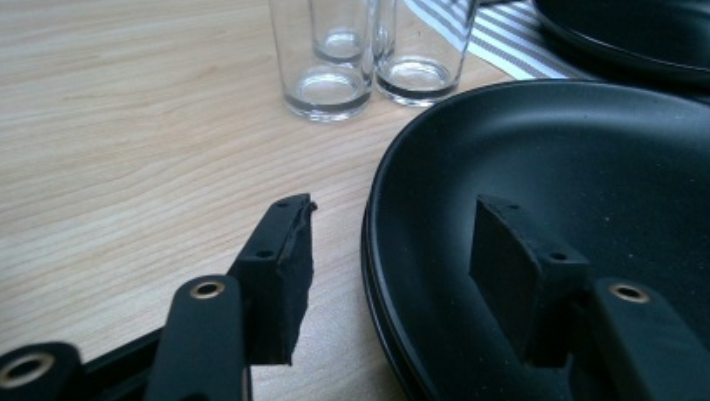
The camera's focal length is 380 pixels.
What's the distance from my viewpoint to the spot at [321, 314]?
14.6 cm
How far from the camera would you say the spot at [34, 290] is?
15.1 cm
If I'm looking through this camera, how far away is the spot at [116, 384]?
6.0 cm
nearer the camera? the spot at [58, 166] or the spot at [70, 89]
the spot at [58, 166]
